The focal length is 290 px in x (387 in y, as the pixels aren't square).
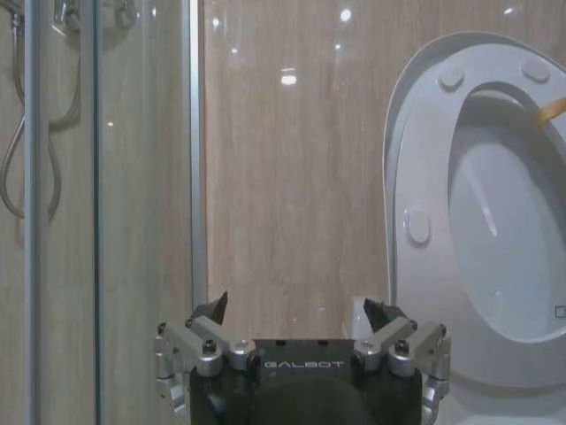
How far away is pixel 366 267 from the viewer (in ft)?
2.423

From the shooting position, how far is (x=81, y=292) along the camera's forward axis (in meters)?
0.358

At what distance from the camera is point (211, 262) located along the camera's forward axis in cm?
74.6

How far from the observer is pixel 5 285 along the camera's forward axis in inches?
29.38

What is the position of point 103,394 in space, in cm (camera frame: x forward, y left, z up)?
(38.9, 24.7, -18.1)

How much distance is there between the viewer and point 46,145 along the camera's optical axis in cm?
33.8

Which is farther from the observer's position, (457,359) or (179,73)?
(179,73)

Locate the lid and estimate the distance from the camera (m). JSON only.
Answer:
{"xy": [398, 159], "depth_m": 0.455}

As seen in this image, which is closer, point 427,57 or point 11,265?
point 427,57

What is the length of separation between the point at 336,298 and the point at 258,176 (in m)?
0.315

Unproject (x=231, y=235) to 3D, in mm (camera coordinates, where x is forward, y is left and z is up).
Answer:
(753, 141, -34)

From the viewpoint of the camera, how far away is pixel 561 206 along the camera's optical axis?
1.556 ft

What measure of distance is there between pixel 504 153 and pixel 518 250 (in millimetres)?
128

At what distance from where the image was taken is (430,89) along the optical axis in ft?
1.580

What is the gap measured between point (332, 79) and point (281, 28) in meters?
0.180

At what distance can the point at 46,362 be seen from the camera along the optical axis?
0.320 m

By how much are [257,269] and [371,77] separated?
0.494 metres

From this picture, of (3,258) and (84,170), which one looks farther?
(3,258)
